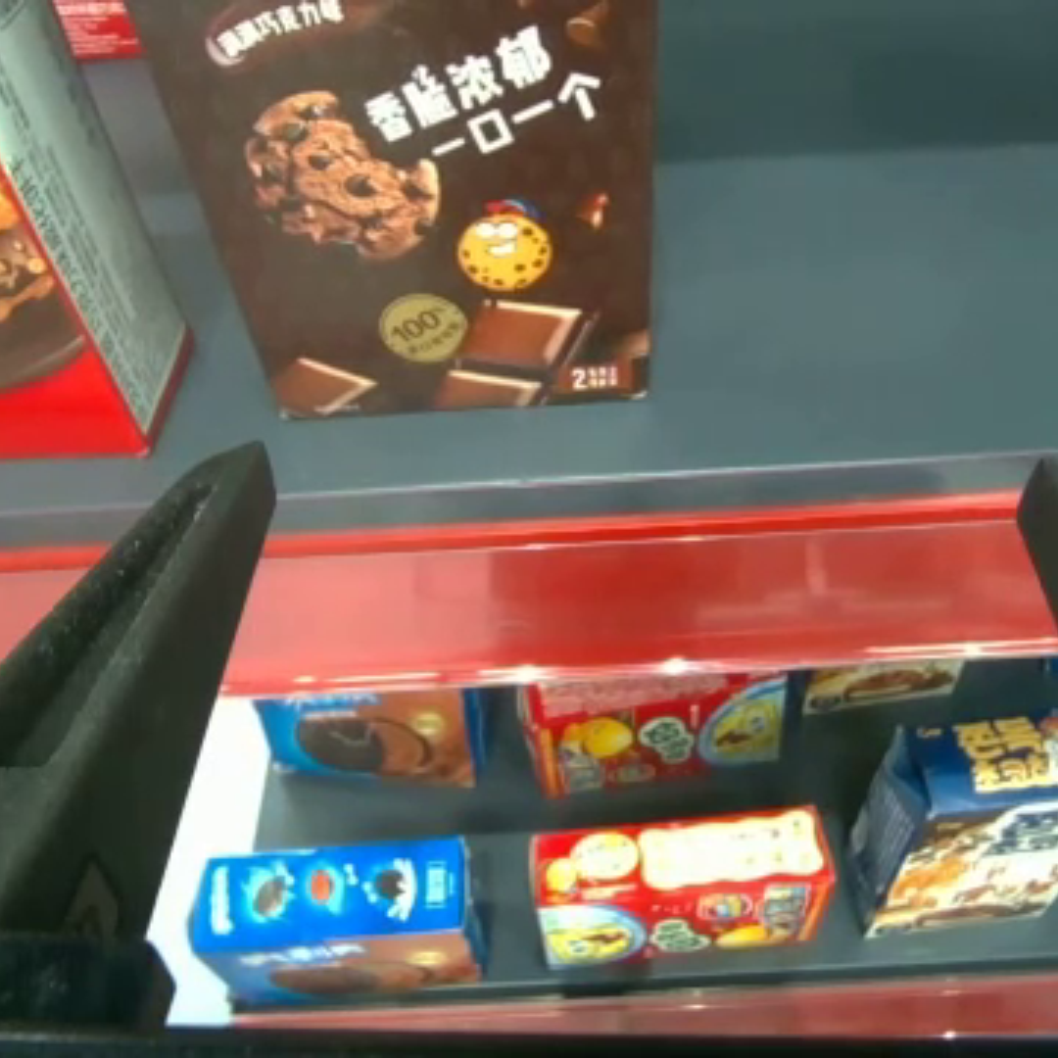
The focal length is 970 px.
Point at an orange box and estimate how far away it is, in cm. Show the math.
Pixel: (677, 886)
Edges: (537, 903), (833, 872)
Size in the image = sqrt((833 - 537)^2 + (903 - 872)^2) = 298 px
True size ≈ 13.9 cm
Distance = focal length * true size / size in the image = 970 * 13.9 / 298 = 45.2 cm
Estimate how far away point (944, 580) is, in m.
0.22
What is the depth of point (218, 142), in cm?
17.4
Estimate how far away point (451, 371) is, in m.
0.22
